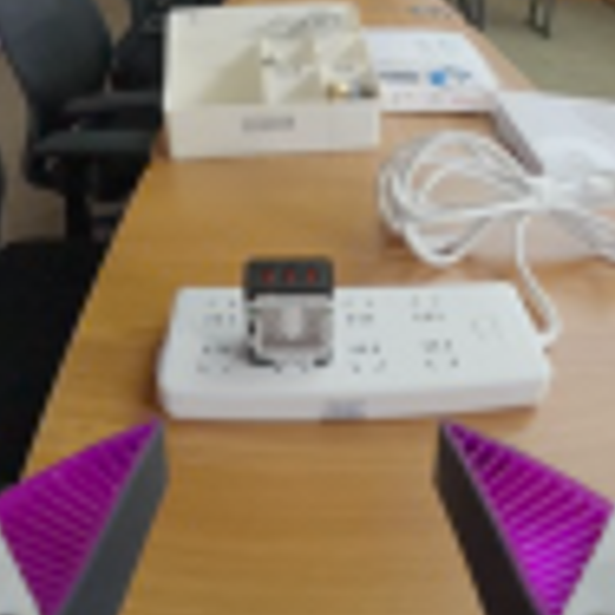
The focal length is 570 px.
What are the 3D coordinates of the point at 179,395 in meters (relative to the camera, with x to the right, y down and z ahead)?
(-0.068, 0.049, 0.301)

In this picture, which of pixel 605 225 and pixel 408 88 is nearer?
pixel 605 225

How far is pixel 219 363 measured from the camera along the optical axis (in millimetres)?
311

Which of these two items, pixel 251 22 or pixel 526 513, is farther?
pixel 251 22

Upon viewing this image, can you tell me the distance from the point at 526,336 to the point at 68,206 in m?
0.930

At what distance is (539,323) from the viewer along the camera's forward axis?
372mm

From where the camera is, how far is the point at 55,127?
3.851 ft

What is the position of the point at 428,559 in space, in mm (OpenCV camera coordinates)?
(57, 123, 251)

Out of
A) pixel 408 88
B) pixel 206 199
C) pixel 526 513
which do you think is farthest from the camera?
pixel 408 88

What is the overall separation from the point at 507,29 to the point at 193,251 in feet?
13.314

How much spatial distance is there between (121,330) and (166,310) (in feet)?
0.115

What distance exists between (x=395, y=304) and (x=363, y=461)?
0.102m

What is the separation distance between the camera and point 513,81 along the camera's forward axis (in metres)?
0.731

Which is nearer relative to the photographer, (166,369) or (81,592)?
(81,592)

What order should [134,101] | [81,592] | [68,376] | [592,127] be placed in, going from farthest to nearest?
[134,101] → [592,127] → [68,376] → [81,592]

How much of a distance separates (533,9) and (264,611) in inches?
181.92

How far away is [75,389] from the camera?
327mm

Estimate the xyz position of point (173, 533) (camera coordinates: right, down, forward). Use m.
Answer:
(-0.065, 0.113, 0.262)

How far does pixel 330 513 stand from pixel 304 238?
23.4cm

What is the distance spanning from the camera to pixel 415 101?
0.624 meters

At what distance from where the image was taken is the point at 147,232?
45.2 cm

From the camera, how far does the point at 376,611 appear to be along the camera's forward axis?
23.3 cm

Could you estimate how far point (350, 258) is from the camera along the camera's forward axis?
0.429 meters
